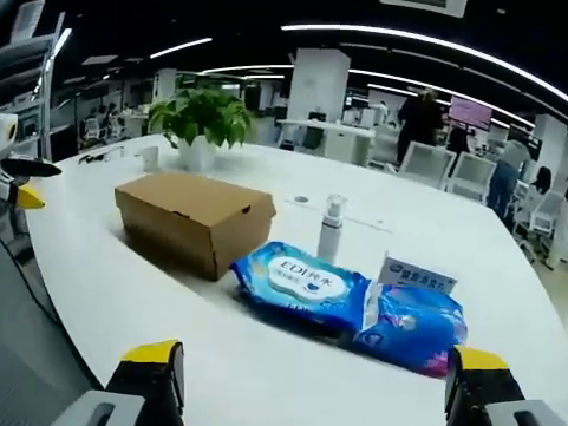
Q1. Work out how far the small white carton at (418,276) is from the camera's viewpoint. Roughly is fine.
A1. 12 in

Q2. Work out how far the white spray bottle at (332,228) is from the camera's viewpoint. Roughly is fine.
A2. 14 in

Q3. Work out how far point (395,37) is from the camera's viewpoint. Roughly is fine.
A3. 144 in

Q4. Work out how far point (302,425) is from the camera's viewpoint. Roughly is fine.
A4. 7 in

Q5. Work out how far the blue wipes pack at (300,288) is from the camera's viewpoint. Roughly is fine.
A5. 12 in

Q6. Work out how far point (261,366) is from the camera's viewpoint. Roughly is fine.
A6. 9 in

